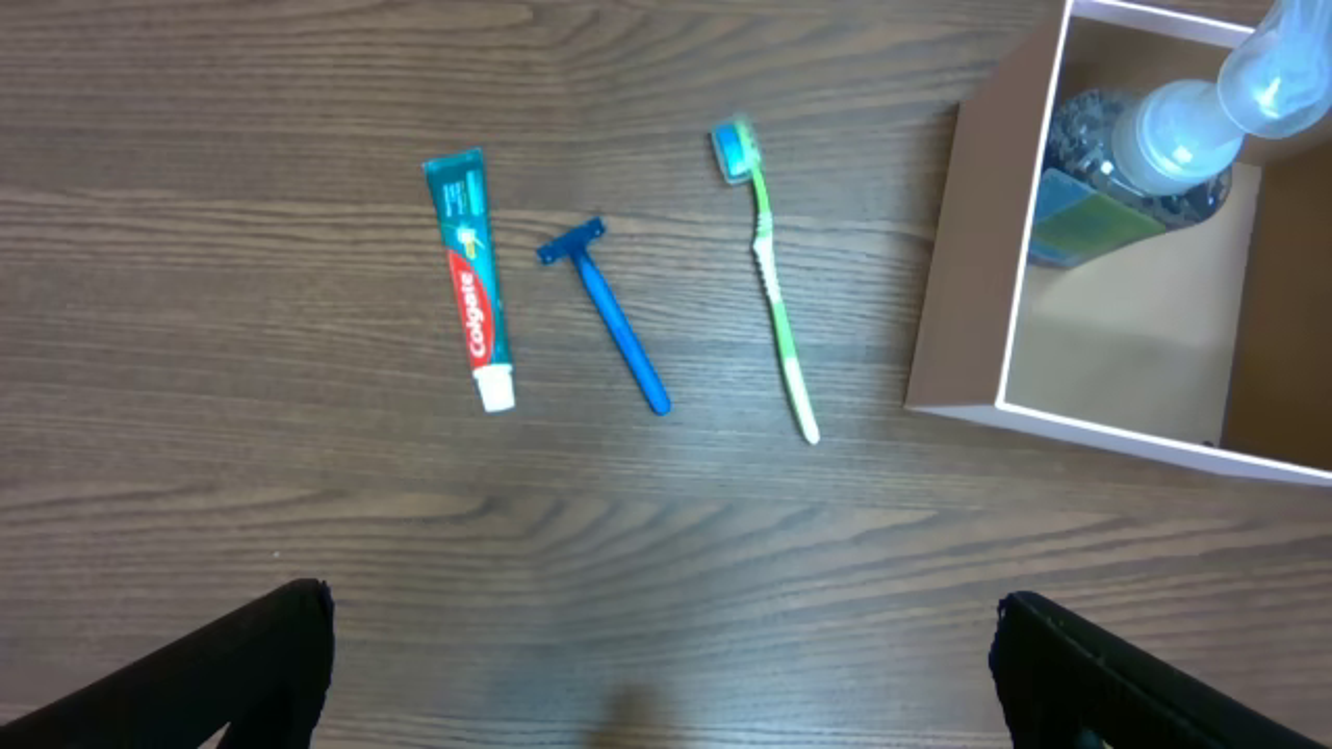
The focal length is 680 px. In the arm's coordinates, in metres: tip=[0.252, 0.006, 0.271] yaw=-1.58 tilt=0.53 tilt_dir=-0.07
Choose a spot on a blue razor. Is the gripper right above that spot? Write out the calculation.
Blue razor: at (571, 246)
Where the gripper would land: (647, 474)
Gap right in the image: about -0.043 m
Gap up in the image: about 0.125 m
Image right, in the arm's axes = (cos(yaw), sin(yaw)) = (cos(-1.58), sin(-1.58)) = (-0.009, -1.000)
Image up, in the arm's axes = (-sin(yaw), cos(yaw)) = (1.000, -0.009)
Move = gap right * image right + gap up * image up = -0.043 * (-0.009, -1.000) + 0.125 * (1.000, -0.009) = (0.125, 0.042) m
Goal = tip + move = (0.252, 0.006) + (0.125, 0.042) = (0.377, 0.048) m
Length of the move = sqrt(0.125^2 + 0.042^2) = 0.132 m
Lined up (within 0.02 m)? 0.132 >= 0.02, so no
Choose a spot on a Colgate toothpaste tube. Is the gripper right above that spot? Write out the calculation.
Colgate toothpaste tube: at (454, 173)
Where the gripper would land: (647, 474)
Gap right in the image: about -0.109 m
Gap up in the image: about 0.166 m
Image right, in the arm's axes = (cos(yaw), sin(yaw)) = (cos(-1.58), sin(-1.58)) = (-0.009, -1.000)
Image up, in the arm's axes = (-sin(yaw), cos(yaw)) = (1.000, -0.009)
Move = gap right * image right + gap up * image up = -0.109 * (-0.009, -1.000) + 0.166 * (1.000, -0.009) = (0.167, 0.108) m
Goal = tip + move = (0.252, 0.006) + (0.167, 0.108) = (0.419, 0.114) m
Length of the move = sqrt(0.167^2 + 0.108^2) = 0.199 m
Lined up (within 0.02 m)? 0.199 >= 0.02, so no
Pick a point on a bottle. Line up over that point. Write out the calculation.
Bottle: at (1139, 148)
Where the gripper would land: (647, 474)
Gap right in the image: about 0.183 m
Gap up in the image: about 0.132 m
Image right, in the arm's axes = (cos(yaw), sin(yaw)) = (cos(-1.58), sin(-1.58)) = (-0.009, -1.000)
Image up, in the arm's axes = (-sin(yaw), cos(yaw)) = (1.000, -0.009)
Move = gap right * image right + gap up * image up = 0.183 * (-0.009, -1.000) + 0.132 * (1.000, -0.009) = (0.130, -0.184) m
Goal = tip + move = (0.252, 0.006) + (0.130, -0.184) = (0.382, -0.178) m
Length of the move = sqrt(0.130^2 + (-0.184)^2) = 0.225 m
Already lined up (within 0.02 m)? 0.225 >= 0.02, so no
